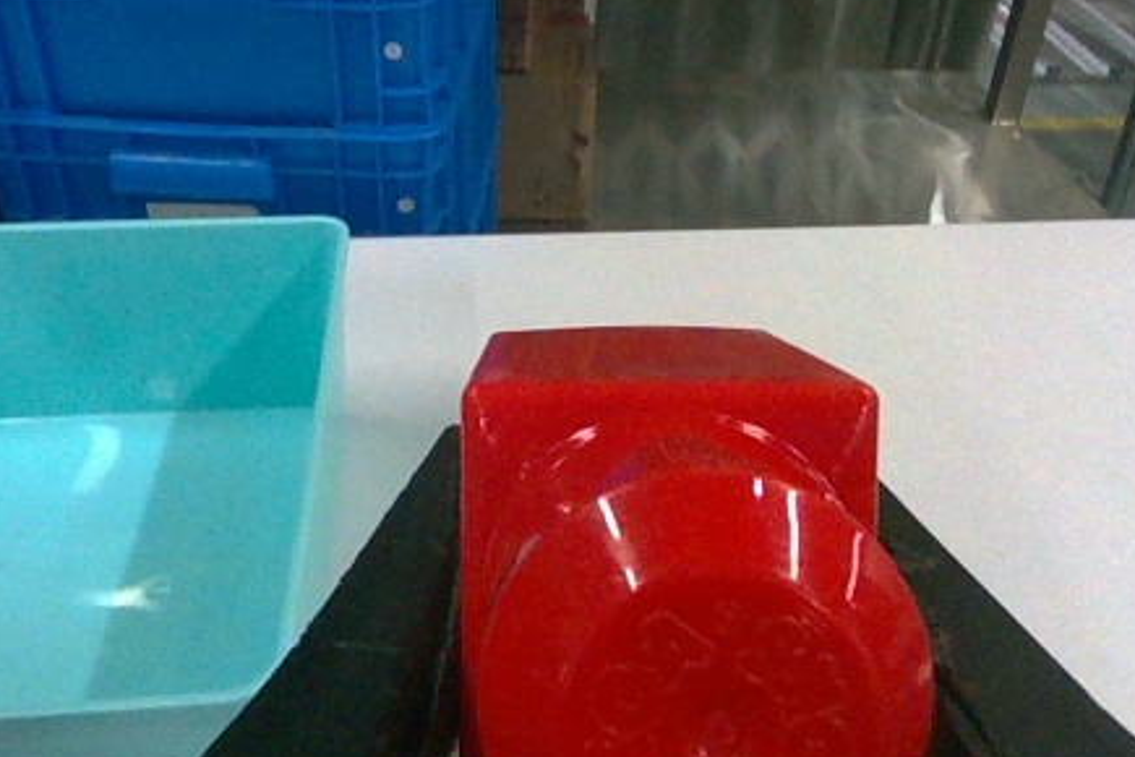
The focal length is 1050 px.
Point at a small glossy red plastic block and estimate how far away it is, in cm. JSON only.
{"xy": [697, 653], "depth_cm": 6.1}
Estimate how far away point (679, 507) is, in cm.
6.4
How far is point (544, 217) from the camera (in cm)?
116.4
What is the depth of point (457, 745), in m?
0.08
